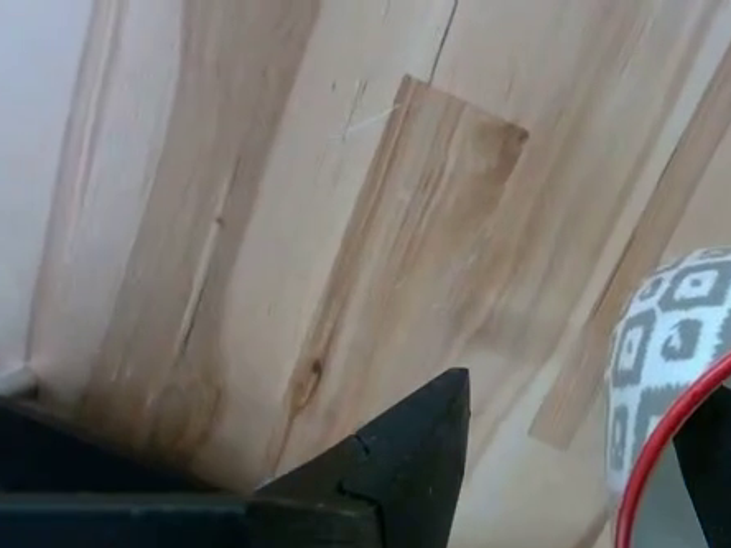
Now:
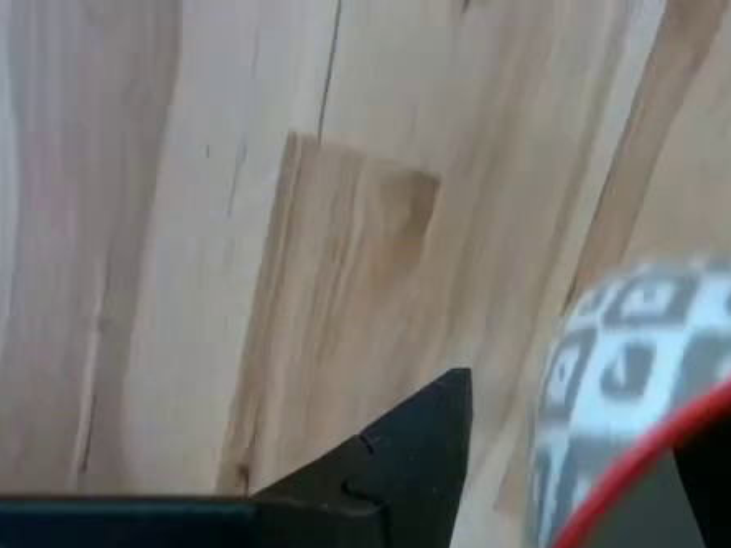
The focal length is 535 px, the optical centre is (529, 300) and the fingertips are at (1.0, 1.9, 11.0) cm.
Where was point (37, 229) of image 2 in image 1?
[182, 131]
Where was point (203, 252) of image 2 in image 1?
[316, 168]
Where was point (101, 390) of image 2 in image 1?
[212, 274]
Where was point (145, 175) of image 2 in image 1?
[278, 96]
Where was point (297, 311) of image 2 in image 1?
[387, 230]
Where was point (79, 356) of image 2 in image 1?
[199, 243]
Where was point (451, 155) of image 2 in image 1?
[541, 114]
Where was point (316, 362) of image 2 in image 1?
[396, 277]
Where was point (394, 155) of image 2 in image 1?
[491, 107]
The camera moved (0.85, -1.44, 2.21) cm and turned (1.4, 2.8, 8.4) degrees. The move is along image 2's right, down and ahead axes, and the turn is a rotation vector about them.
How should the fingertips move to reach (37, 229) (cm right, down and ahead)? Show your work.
Same point in image 1: (182, 131)
Lens distortion: small
Corrected for the turn = (182, 131) rotated by (-1.4, -2.8, -8.4) degrees = (125, 195)
Parallax in x = 125 − 37 = 88 px
Pixels from centre = 125 − 529 = -404 px
Depth = (focal length × move right − pixels from centre × move ahead) / parallax = (535 × 0.85 − (-404) × 2.21) / 88 = (454.75 − (-892.84)) / 88 = 1347.59 / 88 = 15.3 cm
Right of the camera ≈ -14.3 cm
Down from the camera ≈ -2.1 cm
Offset = (right, down, depth) − fingertips = (-14.3, -2.1, 15.3) − (1.0, 1.9, 11.0) = (-15.3, -4.0, 4.3) cm
Between the fingers? no
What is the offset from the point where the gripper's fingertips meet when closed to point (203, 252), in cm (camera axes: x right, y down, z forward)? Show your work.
Same point in image 1: (316, 168)
Lens distortion: small
Corrected for the turn = (316, 168) rotated by (-1.4, -2.8, -8.4) degrees = (270, 214)
Parallax in x = 270 − 203 = 67 px
Pixels from centre = 270 − 529 = -259 px
Depth = (focal length × move right − pixels from centre × move ahead) / parallax = (535 × 0.85 − (-259) × 2.21) / 67 = (454.75 − (-572.39)) / 67 = 1027.14 / 67 = 15.3 cm
Right of the camera = (x − centre x) × depth / focal length = (203 − 529) × 15.3 / 535 = -9.3 cm
Down from the camera = (y − centre y) × depth / focal length = (252 − 300) × 15.3 / 535 = -1.4 cm
Offset = (right, down, depth) − fingertips = (-9.3, -1.4, 15.3) − (1.0, 1.9, 11.0) = (-10.3, -3.3, 4.3) cm
Between the fingers? no
